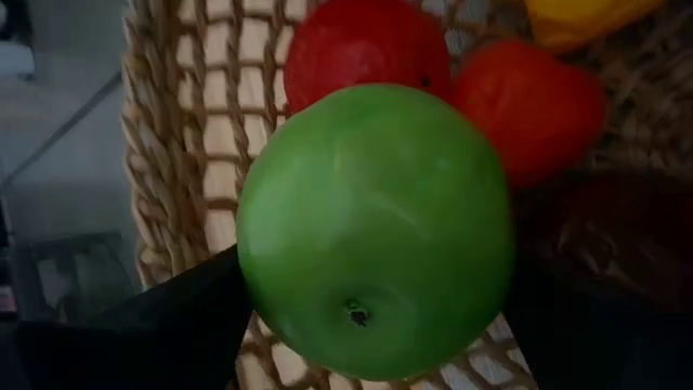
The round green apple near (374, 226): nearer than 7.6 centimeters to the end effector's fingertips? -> Yep.
